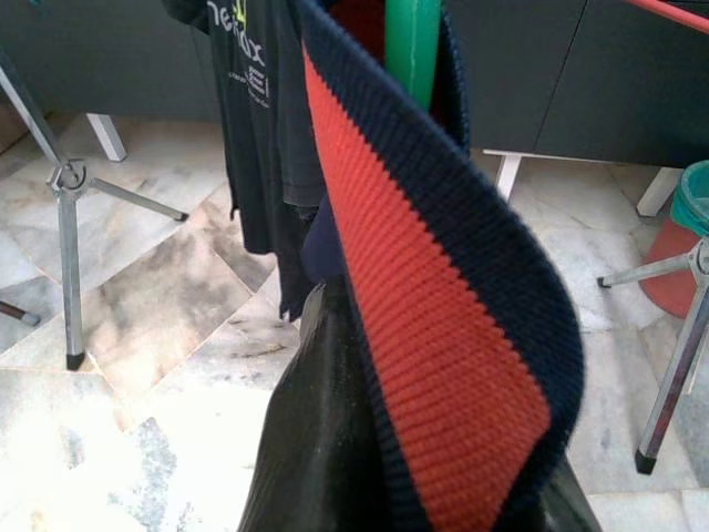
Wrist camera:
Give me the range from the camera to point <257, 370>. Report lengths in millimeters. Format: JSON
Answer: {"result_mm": 849}
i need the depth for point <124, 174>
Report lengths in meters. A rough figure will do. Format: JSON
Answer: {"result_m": 1.23}
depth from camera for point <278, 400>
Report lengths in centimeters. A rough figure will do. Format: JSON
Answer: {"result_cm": 7}
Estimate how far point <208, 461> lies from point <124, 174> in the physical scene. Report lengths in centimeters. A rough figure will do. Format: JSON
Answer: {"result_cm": 86}
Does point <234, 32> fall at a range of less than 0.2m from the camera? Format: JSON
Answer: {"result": false}
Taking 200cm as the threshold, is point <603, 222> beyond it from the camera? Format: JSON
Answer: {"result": false}
